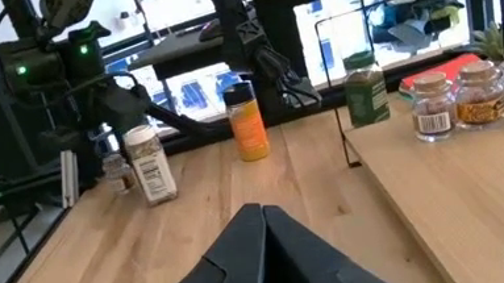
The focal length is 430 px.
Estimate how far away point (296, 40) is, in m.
1.06
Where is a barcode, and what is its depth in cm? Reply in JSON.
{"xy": [151, 174], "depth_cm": 58.8}
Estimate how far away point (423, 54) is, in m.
0.81
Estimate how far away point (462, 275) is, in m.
0.26
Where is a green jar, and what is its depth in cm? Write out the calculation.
Location: (365, 88)
Endpoints: (344, 92), (384, 84)
Apparent size = √((384 − 344)² + (92 − 84)²) = 41 px
Real size ≈ 5.4 cm
Depth = focal length × real size / apparent size = 430 × 5.4 / 41 = 56.6 cm
